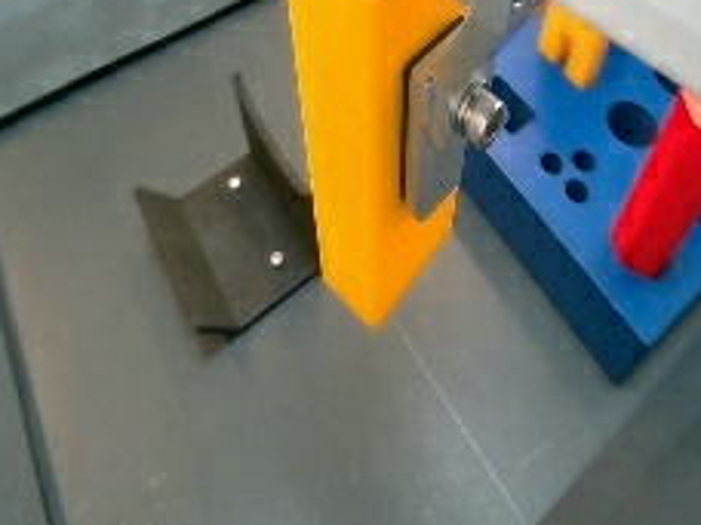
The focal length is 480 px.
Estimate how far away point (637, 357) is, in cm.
32.4
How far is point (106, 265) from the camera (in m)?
0.40
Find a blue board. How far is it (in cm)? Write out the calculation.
Location: (554, 188)
Edges: (520, 260), (672, 95)
Size in pixels = √((672 − 520)² + (260 − 95)²) = 224 px
True size ≈ 17.8 cm
Depth = focal length × true size ÷ size in pixels = 480 × 17.8 ÷ 224 = 38.1 cm
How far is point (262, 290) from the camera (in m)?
0.38
